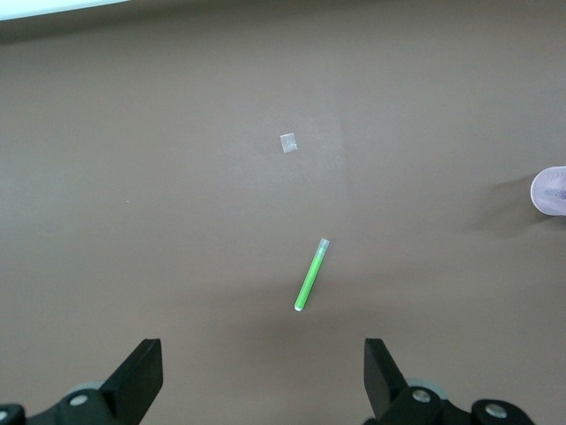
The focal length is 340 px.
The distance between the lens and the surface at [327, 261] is 0.59 m.
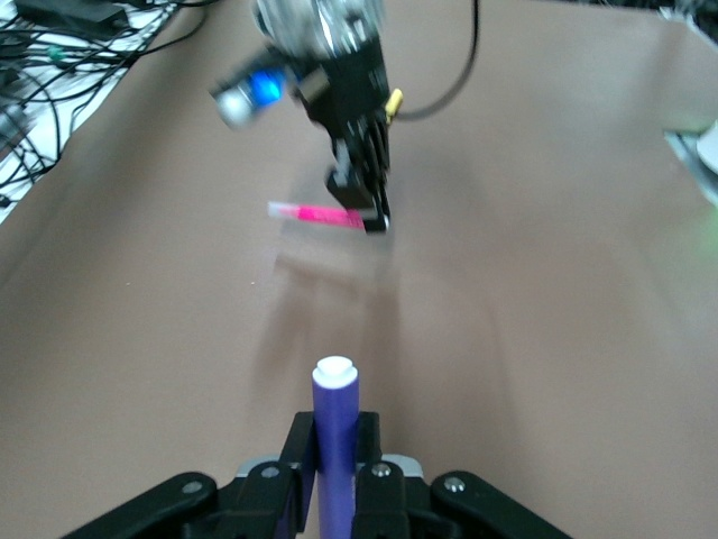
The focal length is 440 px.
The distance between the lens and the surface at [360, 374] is 0.42 m.
